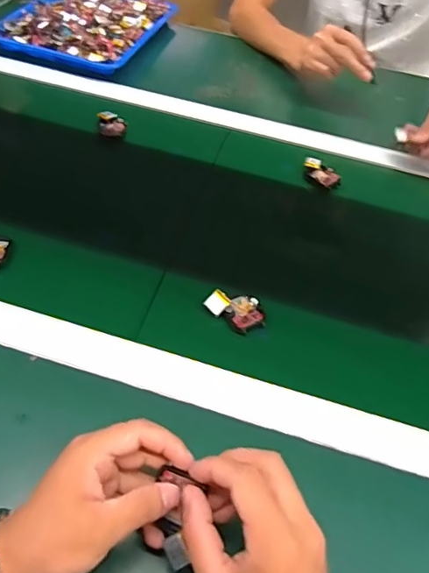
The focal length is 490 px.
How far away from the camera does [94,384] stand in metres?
0.475

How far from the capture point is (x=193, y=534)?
32.5cm

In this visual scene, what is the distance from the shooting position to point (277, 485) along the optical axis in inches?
12.74

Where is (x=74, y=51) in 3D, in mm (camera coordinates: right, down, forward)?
(-228, -386, 754)

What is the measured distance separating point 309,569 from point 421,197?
2.178 ft

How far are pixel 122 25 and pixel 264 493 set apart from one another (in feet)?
2.544

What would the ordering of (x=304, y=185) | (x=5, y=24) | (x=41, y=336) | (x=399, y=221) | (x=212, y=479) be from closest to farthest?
(x=212, y=479)
(x=41, y=336)
(x=304, y=185)
(x=5, y=24)
(x=399, y=221)

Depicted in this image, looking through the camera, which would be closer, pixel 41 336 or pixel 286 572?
pixel 286 572

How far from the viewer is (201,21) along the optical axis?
7.183 ft

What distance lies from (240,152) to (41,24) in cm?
41.6

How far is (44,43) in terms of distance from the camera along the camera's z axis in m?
0.755

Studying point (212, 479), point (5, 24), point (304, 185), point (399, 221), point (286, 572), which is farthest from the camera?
point (399, 221)

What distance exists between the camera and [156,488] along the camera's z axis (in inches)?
13.85

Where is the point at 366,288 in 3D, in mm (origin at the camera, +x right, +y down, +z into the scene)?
(302, -4, 1003)

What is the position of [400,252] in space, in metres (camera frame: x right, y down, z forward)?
(0.352, -0.071, 0.947)

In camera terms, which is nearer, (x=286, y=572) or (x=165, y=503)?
(x=286, y=572)

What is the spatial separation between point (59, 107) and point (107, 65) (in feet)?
1.697

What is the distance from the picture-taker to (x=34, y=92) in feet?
3.732

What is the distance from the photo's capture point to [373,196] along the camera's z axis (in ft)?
2.808

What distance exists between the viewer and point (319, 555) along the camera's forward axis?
1.001 ft

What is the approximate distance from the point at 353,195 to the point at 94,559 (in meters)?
0.713

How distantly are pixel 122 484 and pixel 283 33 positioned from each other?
0.746m

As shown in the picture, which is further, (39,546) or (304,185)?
(304,185)
